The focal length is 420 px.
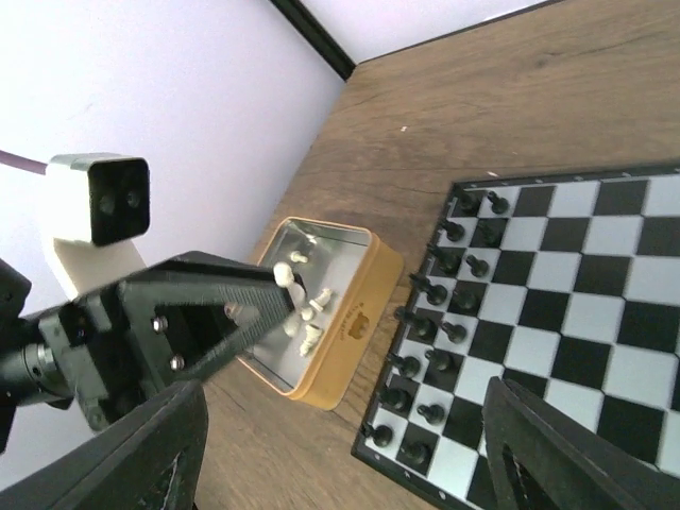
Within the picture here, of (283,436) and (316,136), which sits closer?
(283,436)

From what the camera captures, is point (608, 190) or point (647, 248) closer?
point (647, 248)

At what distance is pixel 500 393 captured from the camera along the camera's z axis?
8.5 cm

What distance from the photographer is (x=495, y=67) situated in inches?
19.44

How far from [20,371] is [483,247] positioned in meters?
0.341

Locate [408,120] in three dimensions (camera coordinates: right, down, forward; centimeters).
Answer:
(9.6, -18.3, 56.3)

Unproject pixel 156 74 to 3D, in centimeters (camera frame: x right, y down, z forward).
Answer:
(-27.6, -27.4, 62.6)

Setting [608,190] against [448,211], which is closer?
[608,190]

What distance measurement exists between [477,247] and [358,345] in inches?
5.91

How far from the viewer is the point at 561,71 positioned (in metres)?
0.420

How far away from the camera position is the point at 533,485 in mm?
78

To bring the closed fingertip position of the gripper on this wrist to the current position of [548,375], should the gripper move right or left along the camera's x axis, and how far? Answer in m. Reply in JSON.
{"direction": "right", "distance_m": 0.141}

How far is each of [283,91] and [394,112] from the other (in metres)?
0.260

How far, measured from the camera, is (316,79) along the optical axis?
79.4 centimetres

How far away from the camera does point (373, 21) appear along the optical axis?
683 mm

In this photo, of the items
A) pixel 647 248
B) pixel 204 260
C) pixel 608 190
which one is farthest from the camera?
pixel 608 190

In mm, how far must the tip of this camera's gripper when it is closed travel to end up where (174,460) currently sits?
37

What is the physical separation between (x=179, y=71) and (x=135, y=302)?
1.864ft

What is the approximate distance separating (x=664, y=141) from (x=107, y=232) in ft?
1.280

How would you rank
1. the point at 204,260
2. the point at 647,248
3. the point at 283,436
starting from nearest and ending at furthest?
the point at 204,260
the point at 647,248
the point at 283,436

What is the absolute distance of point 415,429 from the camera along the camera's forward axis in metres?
0.325

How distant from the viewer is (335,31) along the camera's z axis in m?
0.751

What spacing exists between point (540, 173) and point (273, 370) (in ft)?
1.184

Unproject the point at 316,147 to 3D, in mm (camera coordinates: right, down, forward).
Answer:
(-38, -185, 711)

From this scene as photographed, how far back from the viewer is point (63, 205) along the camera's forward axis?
193 millimetres

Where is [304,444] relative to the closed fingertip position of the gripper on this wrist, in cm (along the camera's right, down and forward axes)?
(-3.5, 15.7, 32.2)

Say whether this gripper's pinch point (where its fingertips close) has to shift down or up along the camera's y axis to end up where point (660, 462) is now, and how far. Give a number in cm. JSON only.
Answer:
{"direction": "down", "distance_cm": 7.7}
